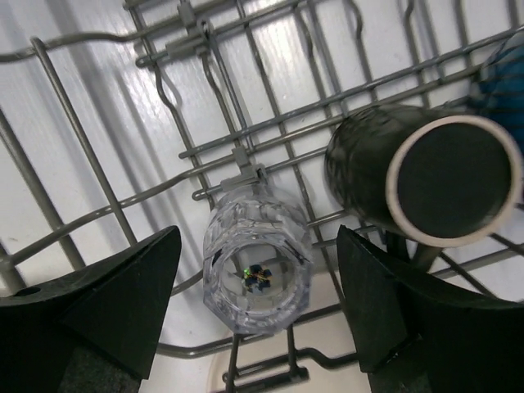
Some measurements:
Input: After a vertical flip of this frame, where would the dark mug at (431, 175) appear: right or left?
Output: right
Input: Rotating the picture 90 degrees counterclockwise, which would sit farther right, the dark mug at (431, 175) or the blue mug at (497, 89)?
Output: the dark mug
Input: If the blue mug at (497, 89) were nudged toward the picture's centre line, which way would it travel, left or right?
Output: left
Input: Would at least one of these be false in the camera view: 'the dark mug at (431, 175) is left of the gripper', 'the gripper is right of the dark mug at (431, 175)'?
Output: yes
